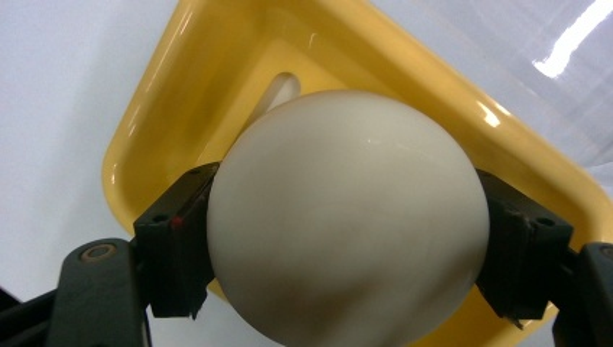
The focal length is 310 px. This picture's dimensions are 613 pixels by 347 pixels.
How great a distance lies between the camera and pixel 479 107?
7.4cm

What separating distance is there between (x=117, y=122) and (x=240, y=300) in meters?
0.096

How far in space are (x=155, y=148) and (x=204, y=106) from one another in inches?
0.85

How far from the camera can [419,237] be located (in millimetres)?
72

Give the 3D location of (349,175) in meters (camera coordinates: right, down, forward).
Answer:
(0.009, 0.000, 0.068)

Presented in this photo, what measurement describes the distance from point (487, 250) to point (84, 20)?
15.9 cm

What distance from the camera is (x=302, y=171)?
6.9 cm

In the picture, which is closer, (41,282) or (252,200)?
(252,200)

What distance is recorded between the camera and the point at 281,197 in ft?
0.232

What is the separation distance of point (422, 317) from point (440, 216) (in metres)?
0.028

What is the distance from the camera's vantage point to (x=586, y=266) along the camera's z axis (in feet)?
0.199

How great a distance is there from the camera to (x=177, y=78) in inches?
3.55

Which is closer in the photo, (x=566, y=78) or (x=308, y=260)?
(x=308, y=260)

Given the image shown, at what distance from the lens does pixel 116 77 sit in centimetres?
12.4

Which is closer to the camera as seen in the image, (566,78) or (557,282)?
(557,282)

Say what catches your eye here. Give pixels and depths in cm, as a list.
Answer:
- white ball (347, 217): 6.9 cm

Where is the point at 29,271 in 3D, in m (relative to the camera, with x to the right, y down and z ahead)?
(-0.143, 0.050, 0.160)

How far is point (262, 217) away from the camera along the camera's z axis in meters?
0.072
